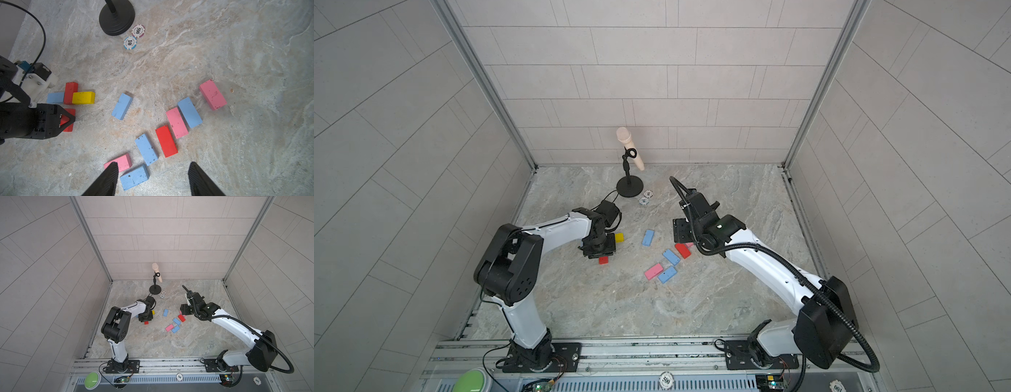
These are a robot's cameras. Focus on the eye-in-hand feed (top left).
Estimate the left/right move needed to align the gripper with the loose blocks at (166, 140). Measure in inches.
1.2 right
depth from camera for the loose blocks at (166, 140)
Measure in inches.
9.6
